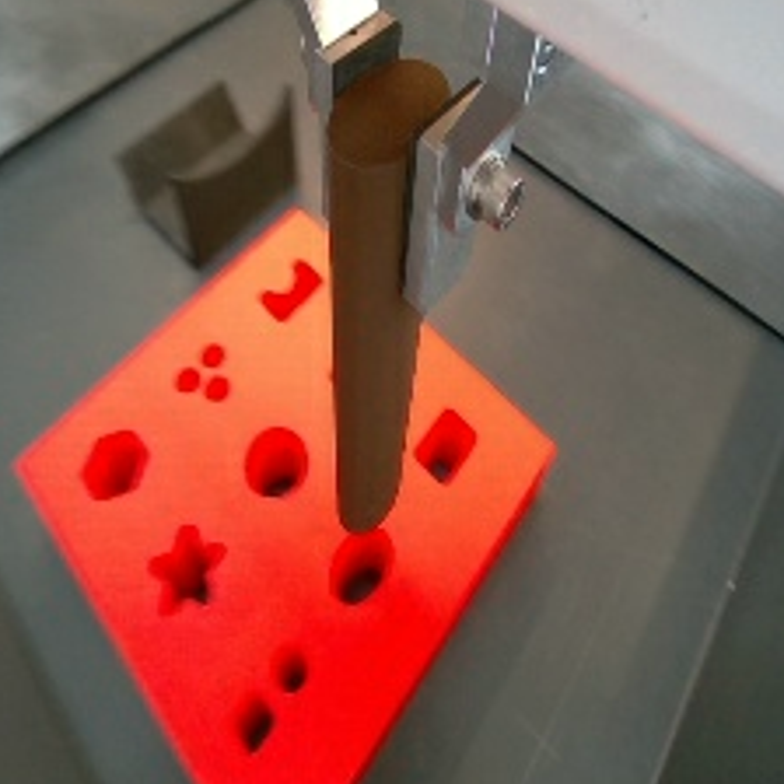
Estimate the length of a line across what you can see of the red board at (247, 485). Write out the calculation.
Physical span ≈ 22.7 cm
Edges: (123, 361), (425, 663)
Apparent span = √((425 − 123)² + (663 − 361)²) = 427 px
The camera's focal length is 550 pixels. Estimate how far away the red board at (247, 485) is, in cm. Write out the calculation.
Distance = focal length × physical span / apparent span = 550 × 22.7 / 427 = 29.2 cm
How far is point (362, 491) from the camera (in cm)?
20.1
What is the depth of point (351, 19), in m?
0.119
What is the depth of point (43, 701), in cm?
29.6
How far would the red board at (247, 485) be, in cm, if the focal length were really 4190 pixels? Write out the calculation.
Distance = focal length × physical span / apparent span = 4190 × 22.7 / 427 = 222.7 cm
